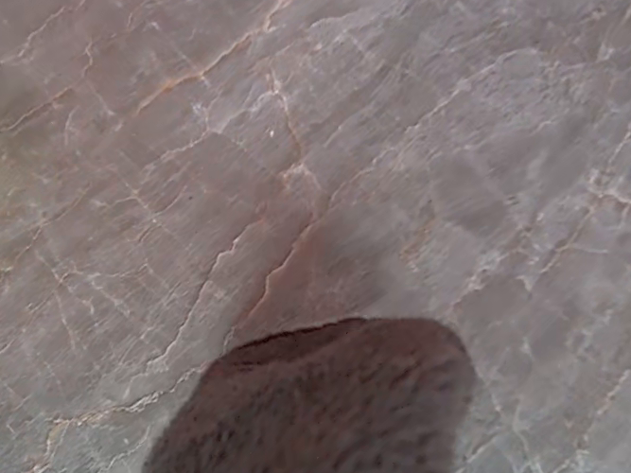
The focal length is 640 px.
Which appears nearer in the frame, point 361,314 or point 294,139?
point 361,314

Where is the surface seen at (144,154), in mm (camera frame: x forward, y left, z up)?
(279, 76, 33)

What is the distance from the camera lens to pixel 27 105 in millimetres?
294

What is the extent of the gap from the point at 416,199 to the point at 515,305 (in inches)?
2.10

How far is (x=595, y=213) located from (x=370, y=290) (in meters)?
0.088

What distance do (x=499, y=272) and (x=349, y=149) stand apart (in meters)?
0.076

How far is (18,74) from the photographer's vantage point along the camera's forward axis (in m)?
0.300

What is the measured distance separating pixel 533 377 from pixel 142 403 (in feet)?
0.481

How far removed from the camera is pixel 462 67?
277mm

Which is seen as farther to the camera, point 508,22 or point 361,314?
point 508,22

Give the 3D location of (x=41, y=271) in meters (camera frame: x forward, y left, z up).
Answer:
(0.265, 0.119, -0.014)

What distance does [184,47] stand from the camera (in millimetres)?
295

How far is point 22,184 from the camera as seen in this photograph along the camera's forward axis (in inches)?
11.04

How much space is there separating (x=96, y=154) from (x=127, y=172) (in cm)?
1.8

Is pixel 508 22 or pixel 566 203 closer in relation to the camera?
pixel 566 203

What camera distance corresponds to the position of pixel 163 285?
258 mm

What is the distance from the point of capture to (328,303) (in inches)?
9.79

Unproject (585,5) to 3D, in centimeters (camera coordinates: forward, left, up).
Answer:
(28.1, -10.8, 8.6)

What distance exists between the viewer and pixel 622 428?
22.4 centimetres

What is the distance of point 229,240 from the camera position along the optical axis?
0.857ft

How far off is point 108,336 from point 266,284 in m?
0.068
